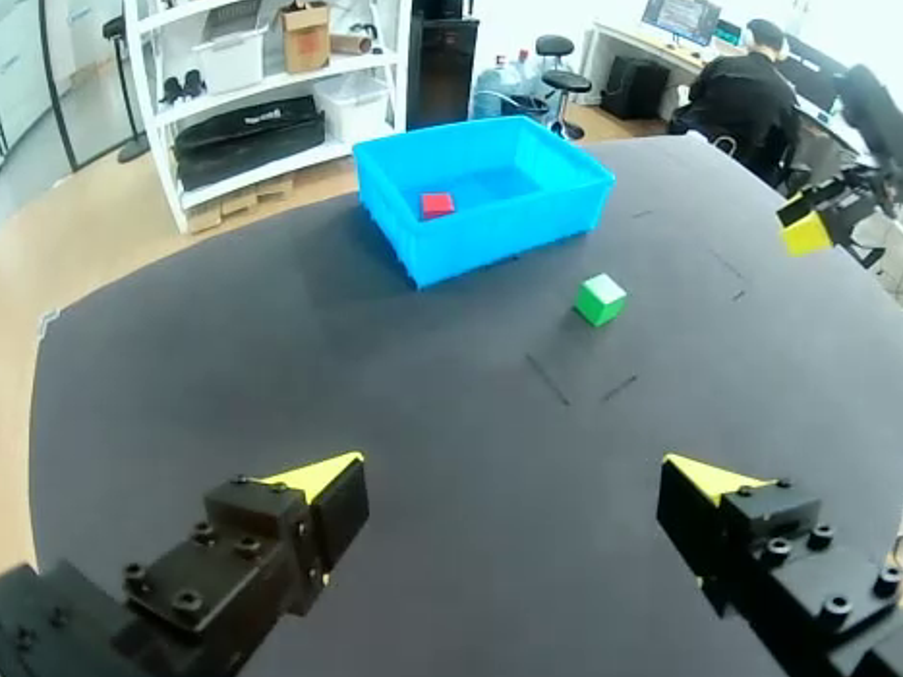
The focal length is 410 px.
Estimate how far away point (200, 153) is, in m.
1.24
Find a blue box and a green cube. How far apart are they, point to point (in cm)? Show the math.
Blue box: pixel (457, 235), depth ≈ 33.0 cm
Green cube: pixel (600, 298), depth ≈ 33.7 cm
Offset in the image plane ≈ 13.0 cm
Depth offset = 33.7 - 33.0 = 0.7 cm
Straight-line distance = sqrt(offset in the image plane^2 + depth offset^2) = sqrt(13.0^2 + 0.7^2) = 13.0 cm
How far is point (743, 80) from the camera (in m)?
1.38
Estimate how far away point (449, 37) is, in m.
1.61
